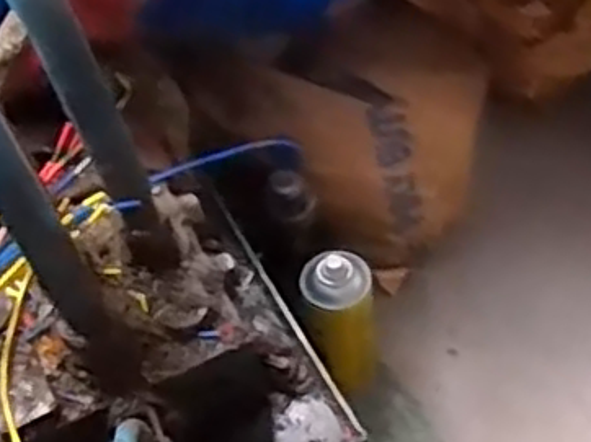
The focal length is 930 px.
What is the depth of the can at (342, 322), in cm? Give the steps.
Edge pixels: (336, 249), (344, 393)
Physical span ≈ 13.7 cm
Span in pixels = √((344 - 336)² + (393 - 249)²) = 144 px
Depth = focal length × physical span / span in pixels = 930 × 13.7 / 144 = 88.5 cm
